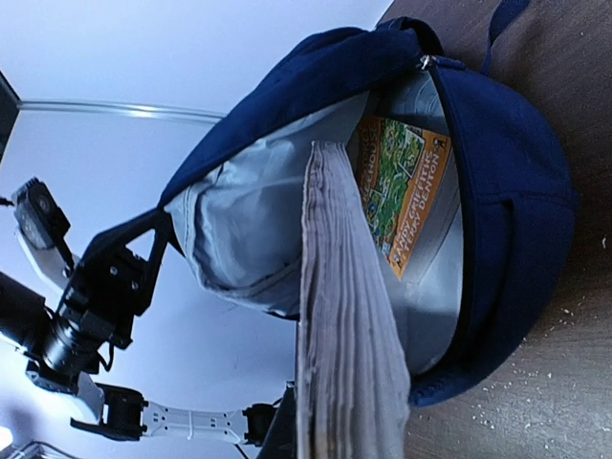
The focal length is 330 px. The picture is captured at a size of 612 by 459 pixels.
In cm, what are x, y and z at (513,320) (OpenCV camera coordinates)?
(11.1, 5.1, 14.9)

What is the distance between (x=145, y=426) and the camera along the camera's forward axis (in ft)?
1.424

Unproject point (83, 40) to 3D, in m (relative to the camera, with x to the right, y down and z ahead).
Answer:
(-0.531, -0.437, 0.541)

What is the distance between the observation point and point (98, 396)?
1.278ft

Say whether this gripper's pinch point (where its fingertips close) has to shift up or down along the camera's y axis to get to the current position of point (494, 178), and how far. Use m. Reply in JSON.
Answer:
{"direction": "up", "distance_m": 0.080}

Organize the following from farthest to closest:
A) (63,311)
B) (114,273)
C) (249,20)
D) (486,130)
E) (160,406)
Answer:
(249,20) → (160,406) → (114,273) → (63,311) → (486,130)

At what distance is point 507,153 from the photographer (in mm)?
155

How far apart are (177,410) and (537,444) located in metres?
0.551

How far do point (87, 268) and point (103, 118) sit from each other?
2.672 ft

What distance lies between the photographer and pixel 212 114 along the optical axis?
88.3 centimetres

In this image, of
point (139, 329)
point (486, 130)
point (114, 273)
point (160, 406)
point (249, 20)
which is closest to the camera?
point (486, 130)

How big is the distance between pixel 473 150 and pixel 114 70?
0.864 metres

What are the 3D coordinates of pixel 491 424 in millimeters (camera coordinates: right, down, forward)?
(157, 172, 217)

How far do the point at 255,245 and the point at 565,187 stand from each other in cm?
22.0

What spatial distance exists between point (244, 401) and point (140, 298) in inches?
25.74

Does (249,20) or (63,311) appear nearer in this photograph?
(63,311)

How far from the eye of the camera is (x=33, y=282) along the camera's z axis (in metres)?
0.629

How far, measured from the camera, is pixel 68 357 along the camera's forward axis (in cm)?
22.6

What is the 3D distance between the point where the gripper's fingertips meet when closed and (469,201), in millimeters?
113

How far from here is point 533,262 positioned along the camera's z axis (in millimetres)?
148

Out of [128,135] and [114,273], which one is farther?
[128,135]

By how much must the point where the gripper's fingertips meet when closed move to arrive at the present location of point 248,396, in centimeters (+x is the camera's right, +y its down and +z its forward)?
(-16.5, 38.5, 66.5)

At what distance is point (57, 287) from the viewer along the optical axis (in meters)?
0.201

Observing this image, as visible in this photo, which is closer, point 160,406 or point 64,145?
point 160,406

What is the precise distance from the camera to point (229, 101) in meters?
0.835

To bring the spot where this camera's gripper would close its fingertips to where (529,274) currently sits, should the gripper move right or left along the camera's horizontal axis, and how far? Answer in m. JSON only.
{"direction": "right", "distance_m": 0.117}

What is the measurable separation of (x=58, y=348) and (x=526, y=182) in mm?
383
